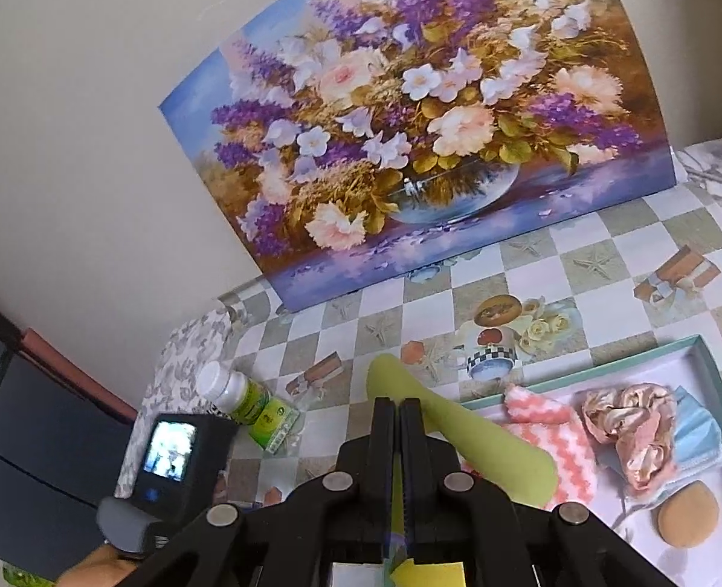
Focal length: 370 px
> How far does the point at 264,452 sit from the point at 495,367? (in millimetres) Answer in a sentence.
Taking depth into account, the point at 495,367 and the point at 264,452 are 307mm apart.
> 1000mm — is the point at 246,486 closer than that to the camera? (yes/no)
yes
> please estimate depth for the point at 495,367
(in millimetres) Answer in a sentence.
The point at 495,367 is at a depth of 338mm.
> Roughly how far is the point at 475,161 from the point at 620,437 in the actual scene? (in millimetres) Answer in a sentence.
Measured point to point, the point at 475,161 and the point at 620,437 are 320mm apart.
